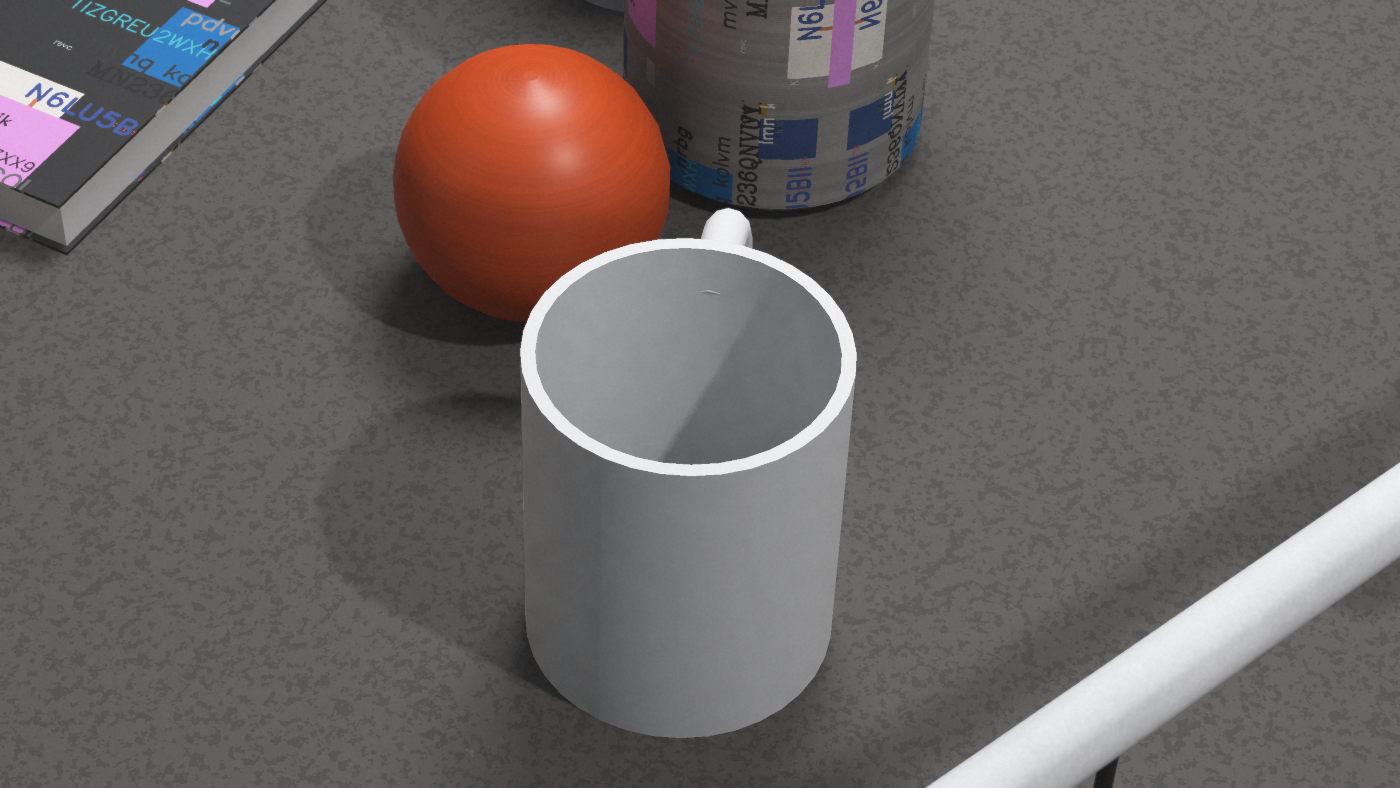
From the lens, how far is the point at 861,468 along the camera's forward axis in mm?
700

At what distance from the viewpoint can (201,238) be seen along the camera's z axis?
0.748 metres

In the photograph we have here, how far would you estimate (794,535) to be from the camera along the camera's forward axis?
0.608 meters

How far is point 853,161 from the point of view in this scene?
749mm

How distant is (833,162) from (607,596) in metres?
0.173

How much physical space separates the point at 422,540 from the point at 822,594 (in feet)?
0.329

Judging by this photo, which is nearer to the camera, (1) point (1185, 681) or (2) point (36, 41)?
(1) point (1185, 681)

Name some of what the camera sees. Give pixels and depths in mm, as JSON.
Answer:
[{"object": "ball", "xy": [526, 174], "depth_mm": 683}]

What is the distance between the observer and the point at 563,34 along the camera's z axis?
31.86 inches

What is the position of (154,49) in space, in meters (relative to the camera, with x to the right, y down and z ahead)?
(-0.142, -0.090, 0.773)

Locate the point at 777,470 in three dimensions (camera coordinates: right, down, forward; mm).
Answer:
(15, 15, 589)

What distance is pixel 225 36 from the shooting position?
77.8 centimetres

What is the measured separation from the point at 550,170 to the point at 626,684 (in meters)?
0.126

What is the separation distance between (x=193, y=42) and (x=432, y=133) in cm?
11.2

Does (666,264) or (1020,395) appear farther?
(1020,395)

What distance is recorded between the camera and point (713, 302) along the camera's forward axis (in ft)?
2.097

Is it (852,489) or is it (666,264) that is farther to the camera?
(852,489)

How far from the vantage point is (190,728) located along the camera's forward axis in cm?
64.0
